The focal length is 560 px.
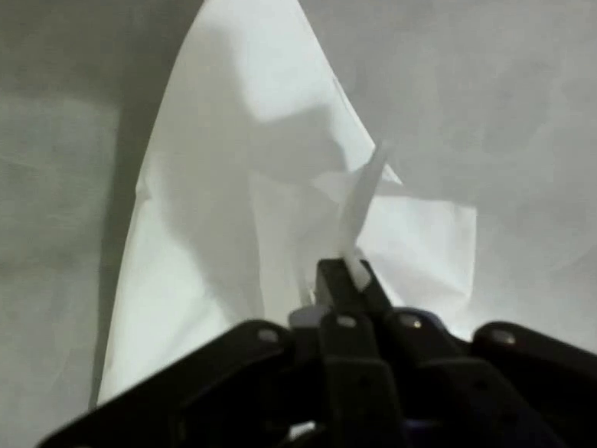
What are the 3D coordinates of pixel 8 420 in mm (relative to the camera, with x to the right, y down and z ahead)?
(-166, 112, 307)

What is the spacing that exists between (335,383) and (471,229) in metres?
0.241

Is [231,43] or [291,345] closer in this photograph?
[291,345]

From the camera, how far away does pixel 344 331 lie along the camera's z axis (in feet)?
0.406

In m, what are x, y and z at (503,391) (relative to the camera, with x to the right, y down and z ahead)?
(0.034, 0.028, 0.098)

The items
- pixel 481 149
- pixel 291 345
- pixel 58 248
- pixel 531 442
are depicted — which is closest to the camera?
pixel 531 442

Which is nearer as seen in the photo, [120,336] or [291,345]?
[291,345]

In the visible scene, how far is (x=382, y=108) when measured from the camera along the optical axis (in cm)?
30.7

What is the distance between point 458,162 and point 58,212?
0.219 m

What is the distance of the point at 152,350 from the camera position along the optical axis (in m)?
0.302

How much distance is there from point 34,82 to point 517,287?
286mm

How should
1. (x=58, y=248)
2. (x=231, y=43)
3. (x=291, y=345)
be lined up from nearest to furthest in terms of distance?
(x=291, y=345), (x=231, y=43), (x=58, y=248)

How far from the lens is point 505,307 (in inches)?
13.06

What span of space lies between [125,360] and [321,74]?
0.183 metres

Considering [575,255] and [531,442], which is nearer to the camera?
[531,442]

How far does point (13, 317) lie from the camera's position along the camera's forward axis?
29.8cm

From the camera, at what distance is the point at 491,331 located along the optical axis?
0.126 meters

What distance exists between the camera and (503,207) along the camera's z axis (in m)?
0.323

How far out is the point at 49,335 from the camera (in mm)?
302

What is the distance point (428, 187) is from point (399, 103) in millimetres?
48

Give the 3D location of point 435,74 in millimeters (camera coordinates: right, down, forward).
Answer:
(72, -79, 307)

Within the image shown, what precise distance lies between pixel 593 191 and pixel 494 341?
242 millimetres

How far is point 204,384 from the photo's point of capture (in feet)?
0.331
